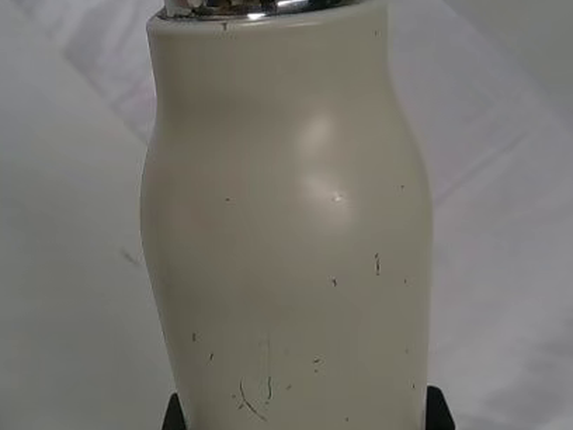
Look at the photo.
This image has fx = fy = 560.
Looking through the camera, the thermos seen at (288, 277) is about 11 cm away.
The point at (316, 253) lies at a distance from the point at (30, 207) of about 33 cm.
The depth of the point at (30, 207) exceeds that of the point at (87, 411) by 10 cm.
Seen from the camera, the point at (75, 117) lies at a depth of 53 cm.
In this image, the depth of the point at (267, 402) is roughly 13 cm.
